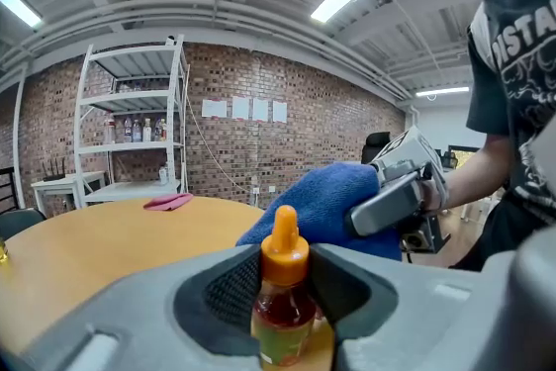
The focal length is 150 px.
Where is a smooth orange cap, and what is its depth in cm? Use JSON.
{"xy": [285, 250], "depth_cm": 8.6}
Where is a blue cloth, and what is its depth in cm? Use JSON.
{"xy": [321, 198], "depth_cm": 11.4}
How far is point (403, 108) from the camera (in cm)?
341.1
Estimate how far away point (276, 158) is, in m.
2.125
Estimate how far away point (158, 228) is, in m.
0.341
